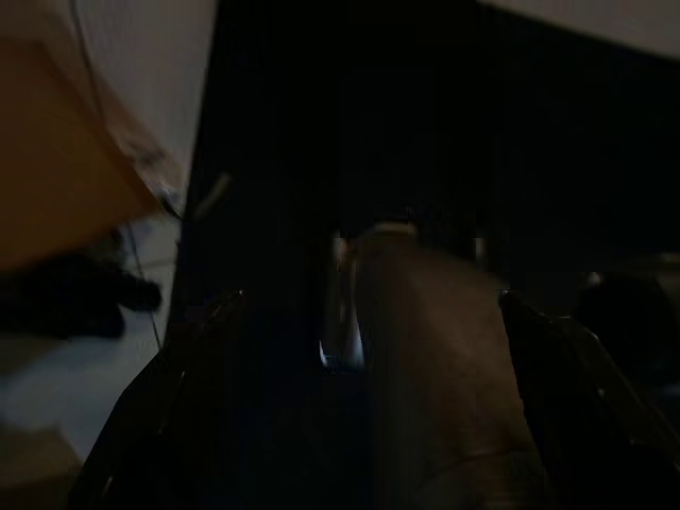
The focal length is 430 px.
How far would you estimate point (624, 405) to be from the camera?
0.224 ft

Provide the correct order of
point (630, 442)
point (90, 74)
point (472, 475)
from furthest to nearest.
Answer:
point (90, 74) > point (472, 475) > point (630, 442)

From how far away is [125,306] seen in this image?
18.20 inches

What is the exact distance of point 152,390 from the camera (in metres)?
0.073

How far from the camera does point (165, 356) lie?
3.11 inches

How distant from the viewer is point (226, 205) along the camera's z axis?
56.5 cm

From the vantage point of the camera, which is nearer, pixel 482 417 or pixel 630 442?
pixel 630 442

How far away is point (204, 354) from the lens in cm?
8.3

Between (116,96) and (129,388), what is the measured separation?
1.900 feet

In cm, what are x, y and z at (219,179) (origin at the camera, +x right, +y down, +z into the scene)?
(-15.8, -10.1, 56.4)

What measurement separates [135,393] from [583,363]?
0.079 meters

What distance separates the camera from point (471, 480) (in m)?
0.098

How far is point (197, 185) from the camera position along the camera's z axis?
55.6cm

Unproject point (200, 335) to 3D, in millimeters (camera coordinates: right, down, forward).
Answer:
(-27, 16, 84)

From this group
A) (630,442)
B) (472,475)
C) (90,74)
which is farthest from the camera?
(90,74)

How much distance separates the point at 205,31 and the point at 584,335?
618mm

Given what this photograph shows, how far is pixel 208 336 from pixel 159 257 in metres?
0.494

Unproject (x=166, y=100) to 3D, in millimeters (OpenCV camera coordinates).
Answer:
(-231, -207, 567)

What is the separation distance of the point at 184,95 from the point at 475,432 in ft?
1.904

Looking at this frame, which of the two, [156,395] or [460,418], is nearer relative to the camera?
[156,395]

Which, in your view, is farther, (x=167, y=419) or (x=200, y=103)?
(x=200, y=103)

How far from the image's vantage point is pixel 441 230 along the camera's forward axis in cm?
64.7

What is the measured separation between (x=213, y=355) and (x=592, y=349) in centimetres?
7.4
